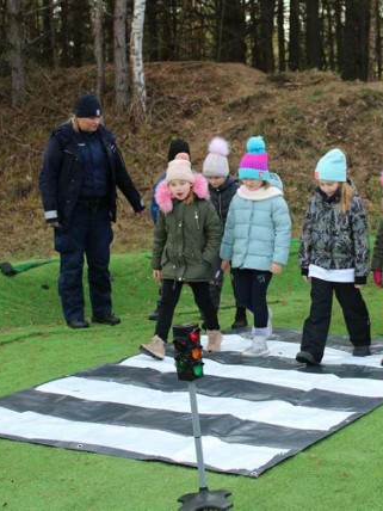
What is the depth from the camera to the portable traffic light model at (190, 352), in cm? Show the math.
Edge pixels: (185, 323), (191, 381)
Physical size across the view: about 26.1 cm
Size in pixels = sqrt((191 - 185)^2 + (381 - 323)^2) = 58 px
Focal length: about 860 px
Depth = focal length * physical size / size in pixels = 860 * 26.1 / 58 = 387.0 cm
